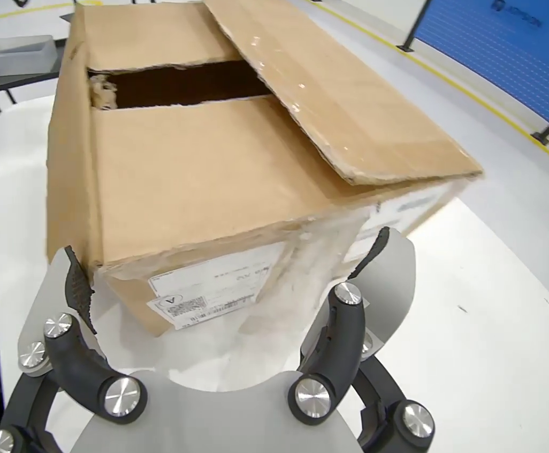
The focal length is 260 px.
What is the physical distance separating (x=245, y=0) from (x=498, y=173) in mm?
2031

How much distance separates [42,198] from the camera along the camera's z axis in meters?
0.266

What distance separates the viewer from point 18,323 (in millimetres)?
197

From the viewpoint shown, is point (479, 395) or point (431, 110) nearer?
point (479, 395)

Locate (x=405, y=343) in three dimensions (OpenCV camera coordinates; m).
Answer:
(0.134, 0.122, 0.282)

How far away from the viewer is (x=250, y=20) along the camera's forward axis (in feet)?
0.778

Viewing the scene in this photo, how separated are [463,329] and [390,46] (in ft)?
9.840

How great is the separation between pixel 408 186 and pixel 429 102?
2.336m

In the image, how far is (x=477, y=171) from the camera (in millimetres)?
187

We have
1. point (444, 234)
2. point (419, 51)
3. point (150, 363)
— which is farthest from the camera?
point (419, 51)

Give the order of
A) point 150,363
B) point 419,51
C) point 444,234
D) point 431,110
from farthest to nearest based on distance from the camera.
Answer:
point 419,51 → point 431,110 → point 444,234 → point 150,363

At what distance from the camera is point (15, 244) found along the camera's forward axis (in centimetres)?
23.2

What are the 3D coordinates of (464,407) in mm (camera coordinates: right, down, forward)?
(185, 177, 262)

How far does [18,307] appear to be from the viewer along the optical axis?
0.204m

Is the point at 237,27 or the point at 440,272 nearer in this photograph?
the point at 237,27

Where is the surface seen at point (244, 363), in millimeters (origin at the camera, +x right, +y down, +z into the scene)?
(-29, 126, 233)

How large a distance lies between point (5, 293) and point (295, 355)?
0.288 meters

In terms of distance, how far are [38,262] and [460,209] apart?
0.561 meters

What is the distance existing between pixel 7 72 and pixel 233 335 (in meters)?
1.475

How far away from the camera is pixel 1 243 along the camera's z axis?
0.228 metres

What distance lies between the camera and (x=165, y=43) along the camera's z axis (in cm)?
21.5

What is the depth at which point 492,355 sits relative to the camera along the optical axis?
0.300m

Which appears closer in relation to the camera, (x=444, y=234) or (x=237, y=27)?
(x=237, y=27)
